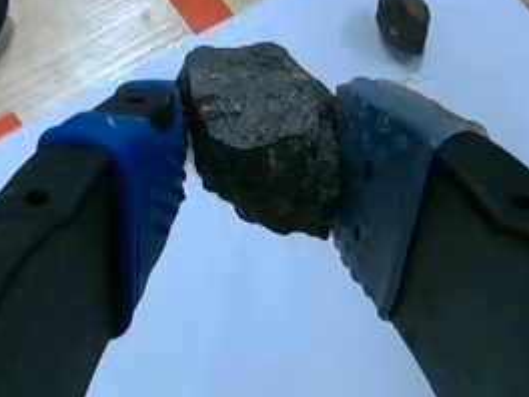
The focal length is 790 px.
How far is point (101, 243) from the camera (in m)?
0.12
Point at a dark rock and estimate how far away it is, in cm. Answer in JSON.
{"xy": [259, 123], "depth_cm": 14.6}
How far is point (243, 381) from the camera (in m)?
0.27
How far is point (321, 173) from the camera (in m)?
0.14
